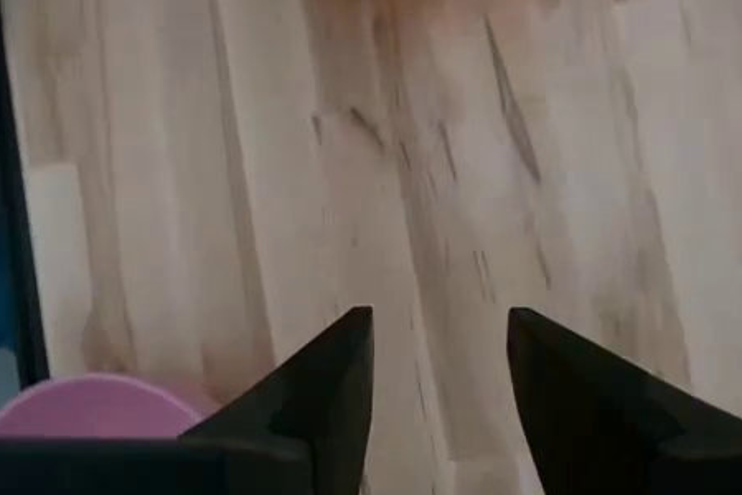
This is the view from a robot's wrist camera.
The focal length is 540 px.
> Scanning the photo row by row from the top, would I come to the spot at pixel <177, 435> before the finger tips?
No.
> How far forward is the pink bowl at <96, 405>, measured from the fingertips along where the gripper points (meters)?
About 0.116 m, forward only.
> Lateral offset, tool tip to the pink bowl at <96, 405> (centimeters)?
Best guess: 15.4 cm left.
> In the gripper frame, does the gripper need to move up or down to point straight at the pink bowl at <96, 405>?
Go down.
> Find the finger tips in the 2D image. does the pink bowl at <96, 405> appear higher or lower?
The pink bowl at <96, 405> is lower in the 2D image.
